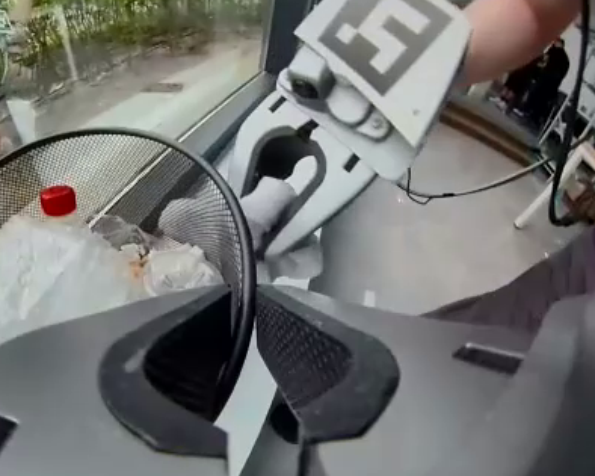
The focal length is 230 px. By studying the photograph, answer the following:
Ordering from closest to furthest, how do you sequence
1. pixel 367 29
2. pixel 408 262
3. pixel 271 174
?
1. pixel 367 29
2. pixel 271 174
3. pixel 408 262

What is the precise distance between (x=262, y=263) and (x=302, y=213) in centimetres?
5.1

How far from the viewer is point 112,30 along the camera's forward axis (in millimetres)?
173

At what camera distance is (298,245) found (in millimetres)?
164

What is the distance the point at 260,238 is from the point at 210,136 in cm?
39.7

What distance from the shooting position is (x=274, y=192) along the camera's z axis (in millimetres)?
154

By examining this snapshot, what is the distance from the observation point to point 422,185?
4.251 feet

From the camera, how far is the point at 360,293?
0.868 m

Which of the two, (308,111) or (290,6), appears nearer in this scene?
(308,111)

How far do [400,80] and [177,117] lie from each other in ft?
1.645

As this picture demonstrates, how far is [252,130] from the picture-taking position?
0.487 feet

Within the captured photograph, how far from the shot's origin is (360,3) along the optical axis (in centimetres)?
7.5

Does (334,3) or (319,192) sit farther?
(319,192)

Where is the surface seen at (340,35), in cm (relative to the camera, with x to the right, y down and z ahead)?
(2.7, -9.5, 8.6)

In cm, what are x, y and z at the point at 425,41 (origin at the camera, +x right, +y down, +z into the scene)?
(6.0, -7.6, 7.2)

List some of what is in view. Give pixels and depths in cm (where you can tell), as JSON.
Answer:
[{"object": "white cloth", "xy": [271, 201], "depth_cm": 15.4}, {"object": "red cap", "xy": [58, 200]}, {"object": "crumpled plastic bag", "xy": [35, 271]}]

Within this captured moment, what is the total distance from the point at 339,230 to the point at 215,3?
888 millimetres

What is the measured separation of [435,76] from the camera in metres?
0.077
